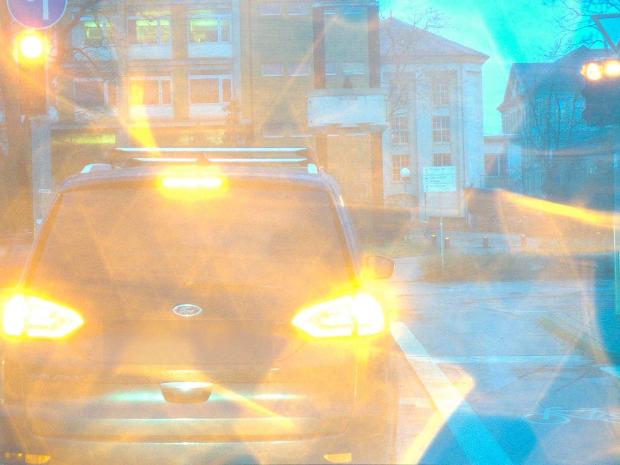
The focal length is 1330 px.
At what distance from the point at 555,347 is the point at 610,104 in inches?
166

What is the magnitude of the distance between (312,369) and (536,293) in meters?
8.12

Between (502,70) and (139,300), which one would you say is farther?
(502,70)

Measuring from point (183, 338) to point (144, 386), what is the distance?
25 cm

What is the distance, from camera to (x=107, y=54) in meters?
13.6

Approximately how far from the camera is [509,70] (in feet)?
43.8

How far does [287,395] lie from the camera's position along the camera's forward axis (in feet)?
18.1

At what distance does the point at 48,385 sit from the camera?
18.2 ft

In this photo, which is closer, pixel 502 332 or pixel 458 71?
pixel 502 332

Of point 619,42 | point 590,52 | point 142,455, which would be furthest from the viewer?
point 619,42

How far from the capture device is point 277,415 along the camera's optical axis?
18.1ft

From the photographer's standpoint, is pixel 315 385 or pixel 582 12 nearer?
pixel 315 385

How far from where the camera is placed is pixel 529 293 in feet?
44.0

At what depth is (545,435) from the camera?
1319cm

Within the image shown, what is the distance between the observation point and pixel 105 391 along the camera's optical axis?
562cm

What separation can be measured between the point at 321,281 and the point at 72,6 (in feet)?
28.1

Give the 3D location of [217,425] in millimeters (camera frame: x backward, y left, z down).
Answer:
(-5497, 380, 792)

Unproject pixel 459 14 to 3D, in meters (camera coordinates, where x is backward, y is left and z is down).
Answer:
(-16.42, -1.85, -2.68)

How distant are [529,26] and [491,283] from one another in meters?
4.29

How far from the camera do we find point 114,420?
5527 millimetres

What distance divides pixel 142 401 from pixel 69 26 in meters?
8.60

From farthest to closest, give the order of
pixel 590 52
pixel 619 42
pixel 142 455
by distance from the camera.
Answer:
1. pixel 619 42
2. pixel 590 52
3. pixel 142 455

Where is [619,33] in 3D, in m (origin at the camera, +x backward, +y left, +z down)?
(-16.18, -3.78, -2.42)
